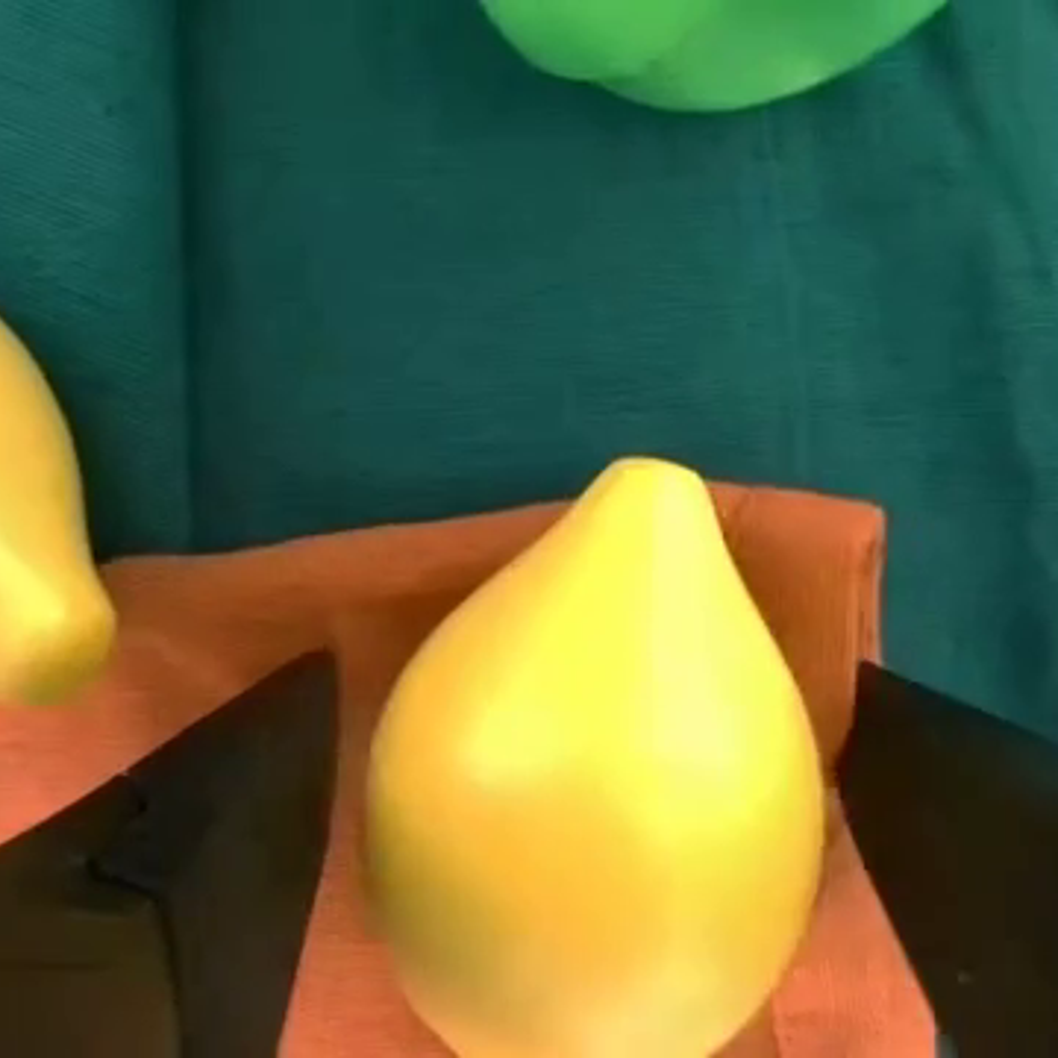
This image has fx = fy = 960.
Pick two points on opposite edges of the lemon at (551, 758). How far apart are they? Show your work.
Real span: about 4.1 cm
Opposite edges: (368, 758), (818, 758)
Span in pixels = 818 - 368 = 450 px
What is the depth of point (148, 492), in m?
0.102
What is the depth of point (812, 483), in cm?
10.5
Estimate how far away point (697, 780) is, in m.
0.076
